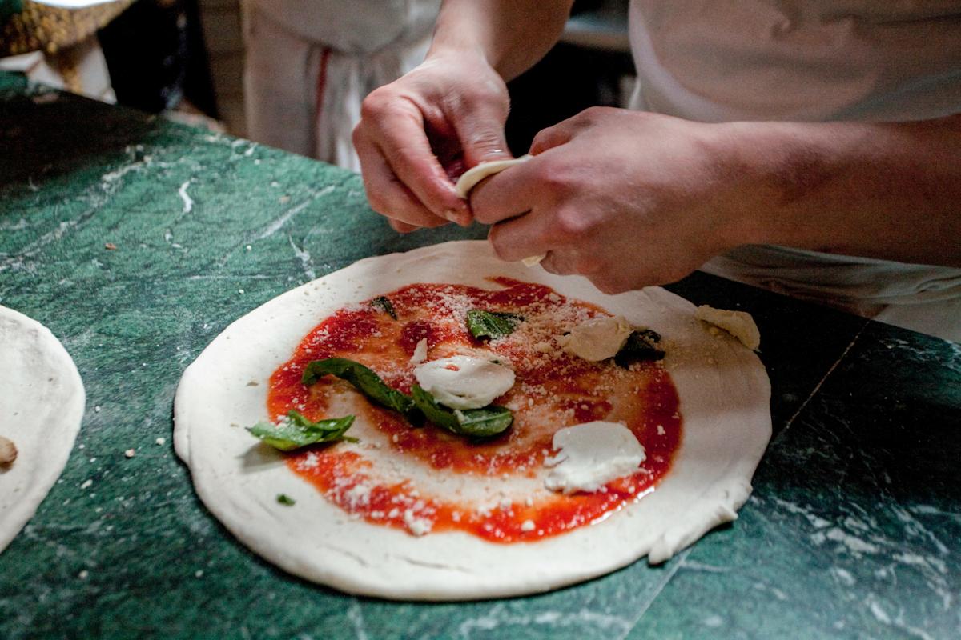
the white mozzarella piece at (464, 381) camera distance (metres):
0.55
range to the spot at (394, 297) (metres):
0.64
Euclidean the spot at (774, 282)–the white mozzarella piece at (464, 381) (metres):
0.24
deeper of the spot at (620, 525) and the spot at (774, 282):
spot at (774, 282)
depth of the spot at (954, 131) (metres):
0.51
true distance the spot at (620, 525) to the spot at (394, 297) (metres):
0.22
